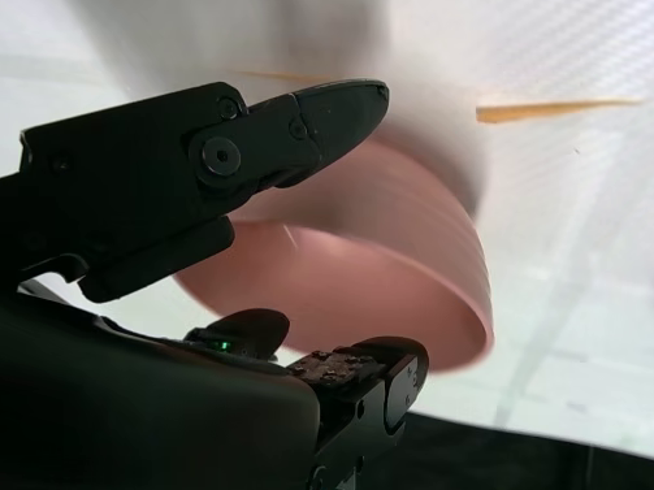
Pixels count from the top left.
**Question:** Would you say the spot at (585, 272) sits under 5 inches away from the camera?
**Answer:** no

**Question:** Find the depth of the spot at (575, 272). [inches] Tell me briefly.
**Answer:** Roughly 9.0 inches from the viewpoint.

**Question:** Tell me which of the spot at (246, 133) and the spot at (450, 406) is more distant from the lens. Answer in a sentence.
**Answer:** The spot at (450, 406) is deeper.

